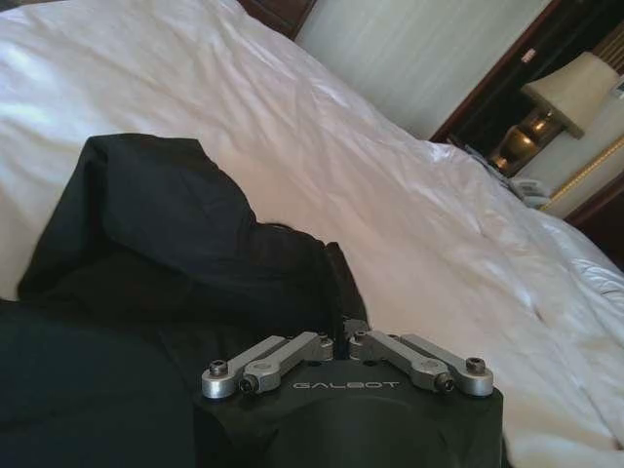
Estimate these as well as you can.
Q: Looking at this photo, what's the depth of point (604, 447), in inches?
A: 22.4
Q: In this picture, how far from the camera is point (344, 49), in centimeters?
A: 315.8
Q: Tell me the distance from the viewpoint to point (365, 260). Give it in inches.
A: 21.6
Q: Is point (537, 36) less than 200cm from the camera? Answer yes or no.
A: no
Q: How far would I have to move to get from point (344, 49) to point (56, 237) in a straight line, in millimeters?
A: 3324
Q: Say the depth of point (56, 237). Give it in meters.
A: 0.256
